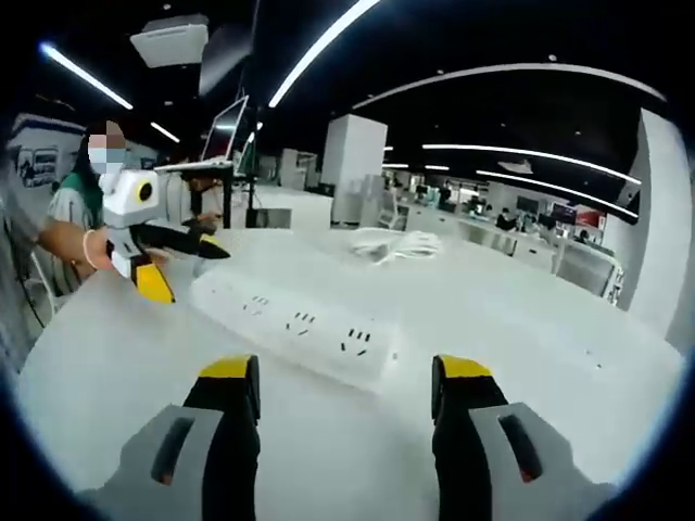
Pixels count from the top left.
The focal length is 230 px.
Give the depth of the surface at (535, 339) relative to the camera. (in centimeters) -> 21.1 cm, roughly.
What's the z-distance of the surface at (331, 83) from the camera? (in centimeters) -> 311.2 cm, roughly.
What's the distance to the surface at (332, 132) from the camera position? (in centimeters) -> The camera is 450.3 cm from the surface at (332, 132).
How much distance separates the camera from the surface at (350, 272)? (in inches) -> 14.4 in or so.
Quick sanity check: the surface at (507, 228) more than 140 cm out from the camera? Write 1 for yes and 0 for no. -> 1
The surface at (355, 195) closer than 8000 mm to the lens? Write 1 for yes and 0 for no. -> 1
